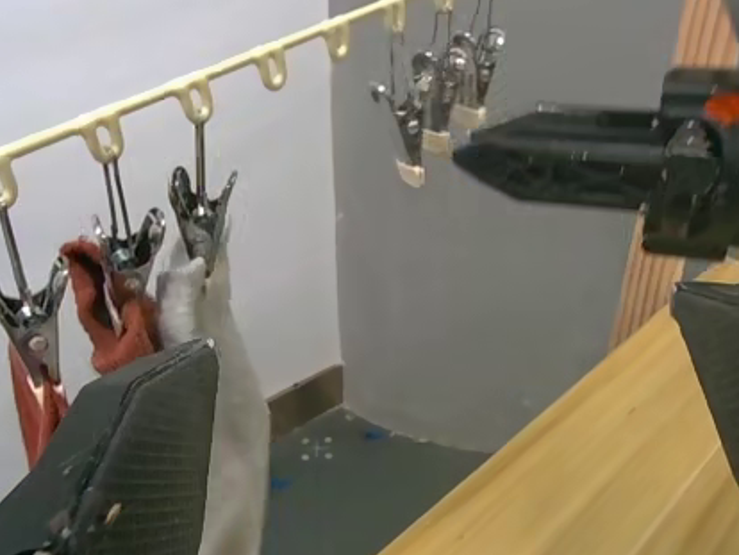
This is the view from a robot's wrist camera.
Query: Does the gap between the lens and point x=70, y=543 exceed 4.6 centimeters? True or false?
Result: True.
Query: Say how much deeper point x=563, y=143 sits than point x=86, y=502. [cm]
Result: About 16.4 centimeters.
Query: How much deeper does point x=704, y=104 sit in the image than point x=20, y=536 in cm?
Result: About 15.9 centimeters.
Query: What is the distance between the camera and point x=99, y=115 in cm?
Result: About 20.0 centimeters.
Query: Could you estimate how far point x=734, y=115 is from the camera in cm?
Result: About 21.7 centimeters.
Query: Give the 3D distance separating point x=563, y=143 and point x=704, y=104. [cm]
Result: About 4.5 centimeters.
